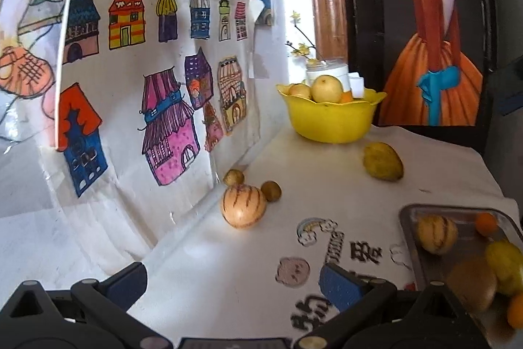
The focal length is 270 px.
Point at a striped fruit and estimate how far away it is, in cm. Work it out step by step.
Location: (244, 204)
Opposite edges: (220, 202), (264, 211)
Apparent size = √((264 − 220)² + (211 − 202)²) = 45 px
Real size ≈ 5.0 cm
Depth = focal length × real size / apparent size = 270 × 5.0 / 45 = 30.0 cm
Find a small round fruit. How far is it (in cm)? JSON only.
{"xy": [270, 187], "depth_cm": 34.8}
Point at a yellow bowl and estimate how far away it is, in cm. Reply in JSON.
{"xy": [335, 123], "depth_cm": 43.1}
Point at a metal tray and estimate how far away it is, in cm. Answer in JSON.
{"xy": [424, 268], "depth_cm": 22.4}
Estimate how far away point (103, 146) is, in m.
0.191
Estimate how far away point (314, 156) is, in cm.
45.1
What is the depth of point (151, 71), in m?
0.214
